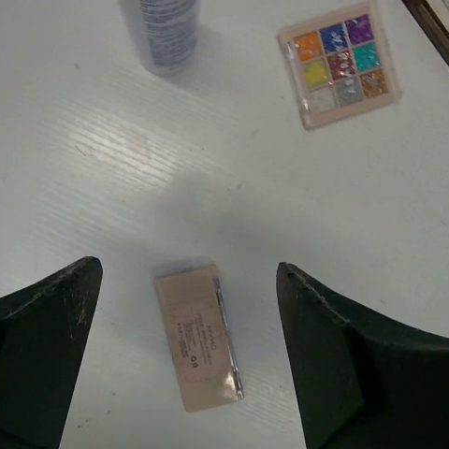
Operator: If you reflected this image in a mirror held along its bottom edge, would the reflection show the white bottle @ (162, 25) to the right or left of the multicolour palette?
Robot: left
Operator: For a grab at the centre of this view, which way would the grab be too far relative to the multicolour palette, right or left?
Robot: left
